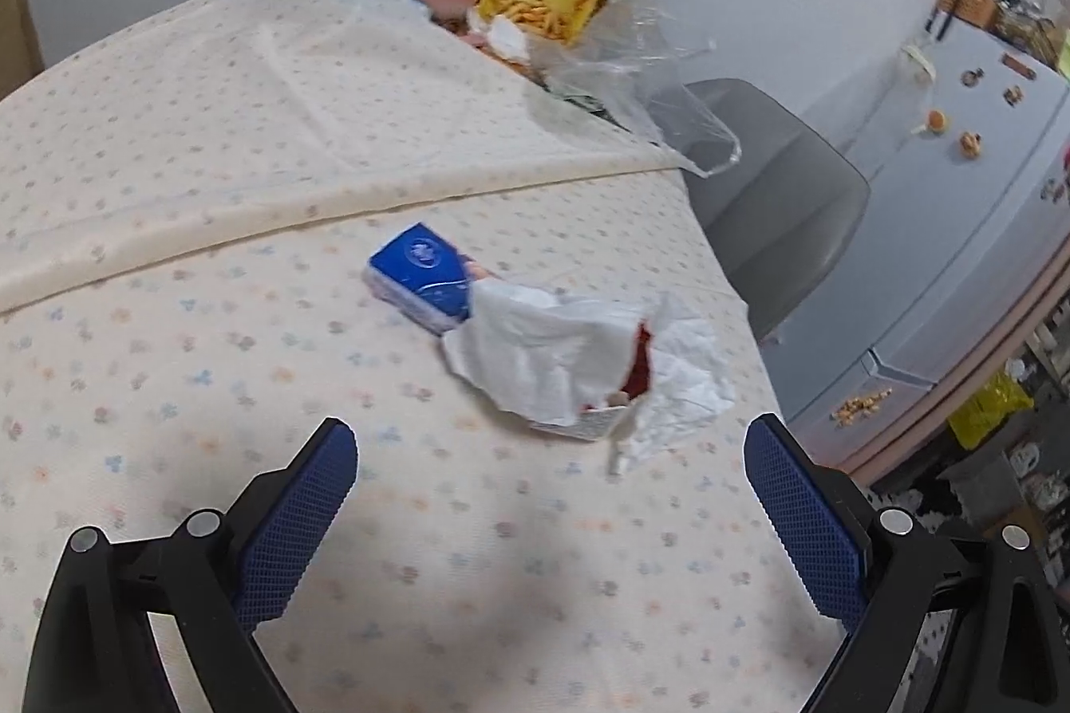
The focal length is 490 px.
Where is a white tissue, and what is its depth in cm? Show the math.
Location: (546, 354)
Edges: (524, 417), (549, 292)
Size in pixels = sqrt((549 - 524)**2 + (417 - 292)**2) = 127 px
True size ~ 5.7 cm
Distance = focal length * true size / size in pixels = 490 * 5.7 / 127 = 22.0 cm
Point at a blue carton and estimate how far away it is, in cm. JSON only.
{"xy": [417, 272], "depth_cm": 25.2}
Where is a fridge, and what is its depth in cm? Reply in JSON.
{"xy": [962, 225], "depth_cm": 80.7}
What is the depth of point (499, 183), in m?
0.38
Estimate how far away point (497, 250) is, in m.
0.33
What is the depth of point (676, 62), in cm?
45.0
